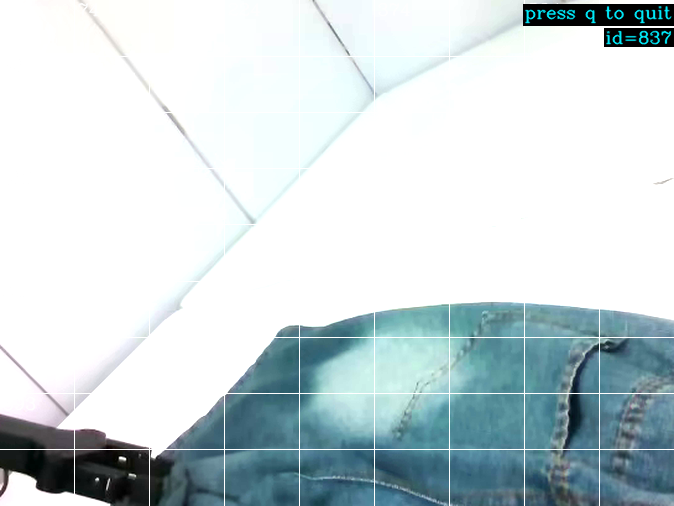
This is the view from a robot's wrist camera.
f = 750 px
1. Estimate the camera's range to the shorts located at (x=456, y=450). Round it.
about 32 cm
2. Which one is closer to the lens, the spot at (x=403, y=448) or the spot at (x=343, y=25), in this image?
the spot at (x=403, y=448)
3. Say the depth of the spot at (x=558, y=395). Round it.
about 35 cm
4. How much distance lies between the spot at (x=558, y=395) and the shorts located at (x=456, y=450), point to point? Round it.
about 6 cm
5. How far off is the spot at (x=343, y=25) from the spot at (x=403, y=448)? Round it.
about 105 cm
